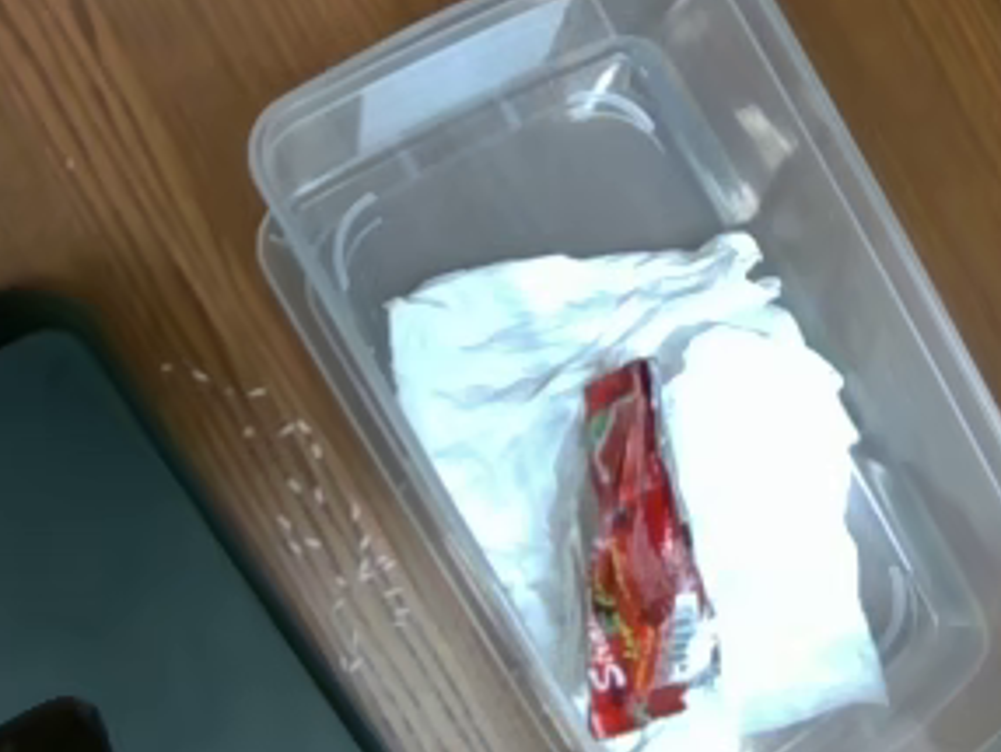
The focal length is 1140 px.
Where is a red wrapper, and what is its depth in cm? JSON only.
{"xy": [649, 620], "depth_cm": 41.2}
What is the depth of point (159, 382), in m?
0.416
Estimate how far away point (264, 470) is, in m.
0.425
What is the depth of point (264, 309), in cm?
43.0
